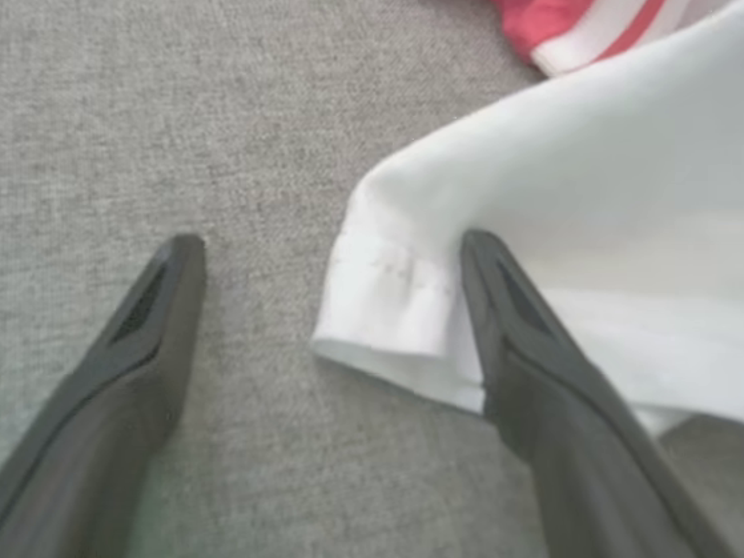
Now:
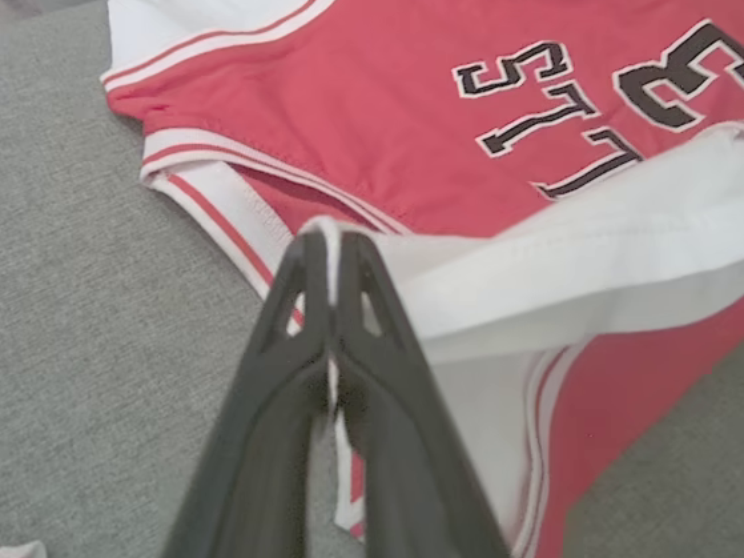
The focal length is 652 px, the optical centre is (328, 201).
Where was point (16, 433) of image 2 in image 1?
out of view
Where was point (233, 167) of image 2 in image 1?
moved
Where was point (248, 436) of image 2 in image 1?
on the gripper
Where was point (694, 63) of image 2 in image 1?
out of view
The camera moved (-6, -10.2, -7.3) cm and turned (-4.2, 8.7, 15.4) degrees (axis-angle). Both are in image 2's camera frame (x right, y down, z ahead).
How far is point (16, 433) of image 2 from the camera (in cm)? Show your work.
In image 1: out of view, so can't triangulate
Depth: about 18.9 cm
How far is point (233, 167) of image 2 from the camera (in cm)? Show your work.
In image 1: it moved, so can't triangulate
Depth: about 23.4 cm
